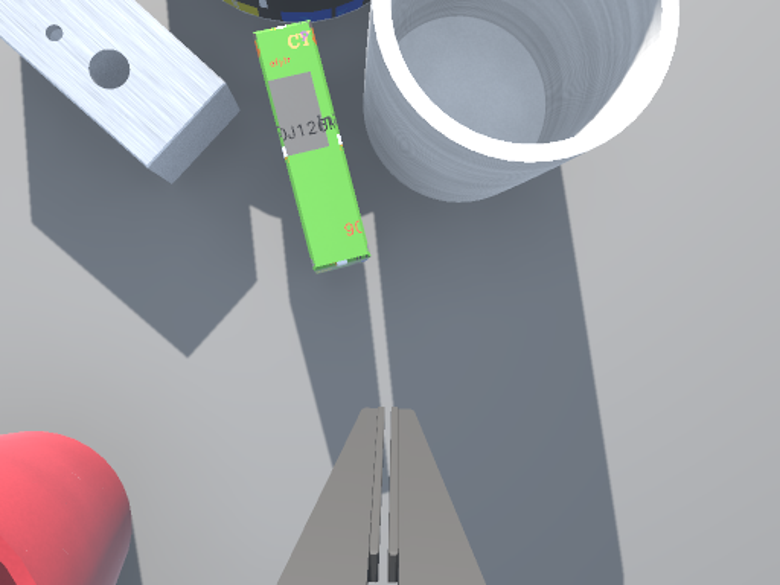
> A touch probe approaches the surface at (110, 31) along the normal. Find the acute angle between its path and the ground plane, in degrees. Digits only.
90
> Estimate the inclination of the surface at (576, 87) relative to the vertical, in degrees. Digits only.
1
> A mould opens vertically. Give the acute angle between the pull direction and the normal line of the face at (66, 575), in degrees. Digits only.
82
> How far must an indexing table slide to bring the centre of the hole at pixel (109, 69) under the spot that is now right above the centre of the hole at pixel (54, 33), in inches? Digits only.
0.7
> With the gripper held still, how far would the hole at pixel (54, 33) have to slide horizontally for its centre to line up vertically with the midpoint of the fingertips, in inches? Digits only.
4.8
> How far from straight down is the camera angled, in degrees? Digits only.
5
